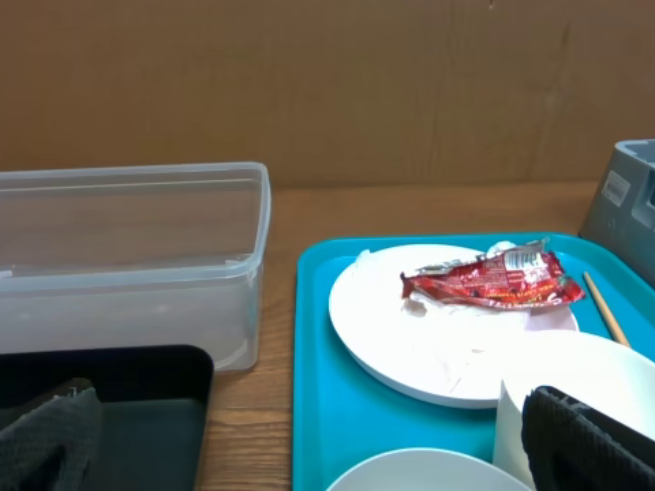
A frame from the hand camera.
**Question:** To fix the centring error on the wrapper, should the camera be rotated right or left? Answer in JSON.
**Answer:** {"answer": "right"}

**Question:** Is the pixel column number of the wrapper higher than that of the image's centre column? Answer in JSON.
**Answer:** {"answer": "yes"}

